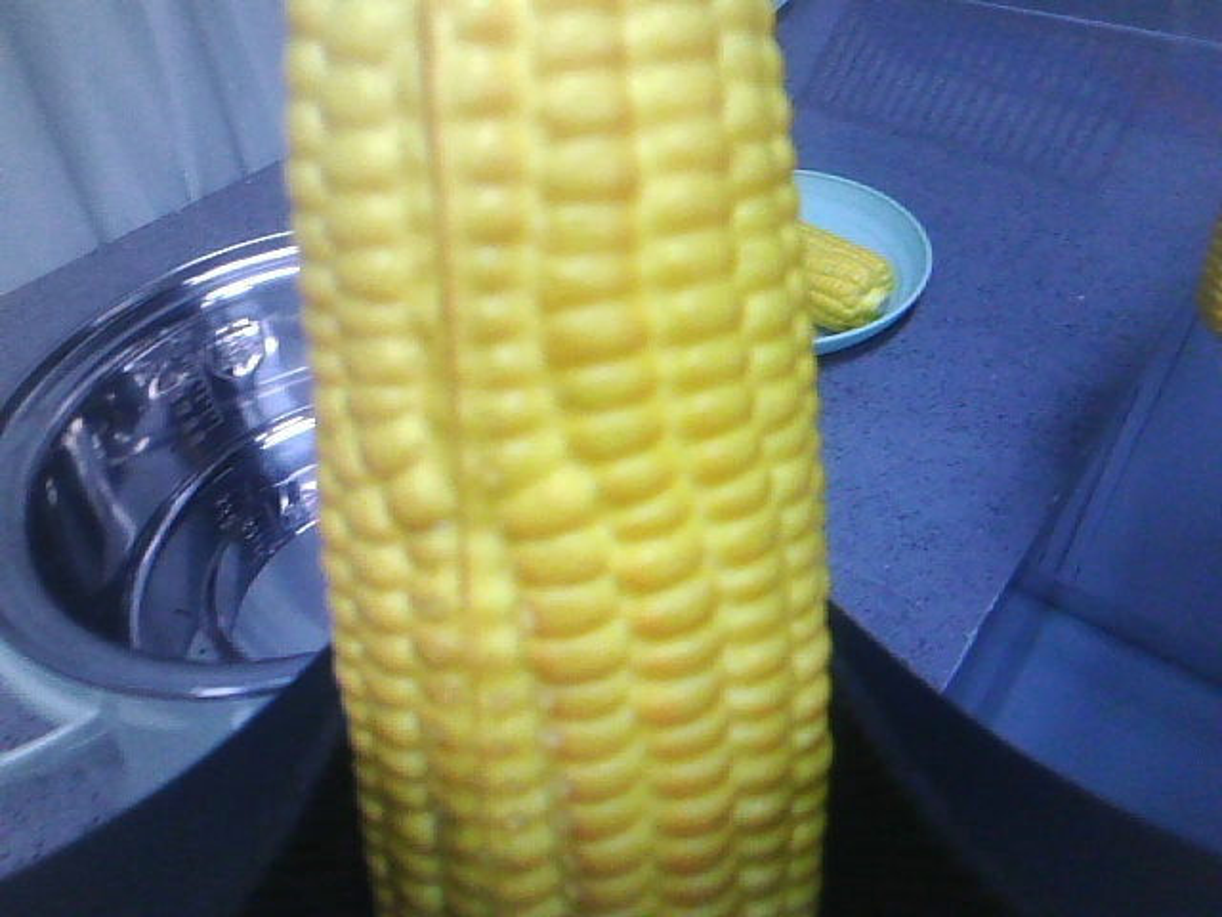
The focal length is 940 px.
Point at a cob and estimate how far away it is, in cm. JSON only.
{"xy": [545, 199], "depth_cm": 7.1}
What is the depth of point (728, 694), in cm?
8.2
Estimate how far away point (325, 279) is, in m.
0.077
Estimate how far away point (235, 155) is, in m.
0.764
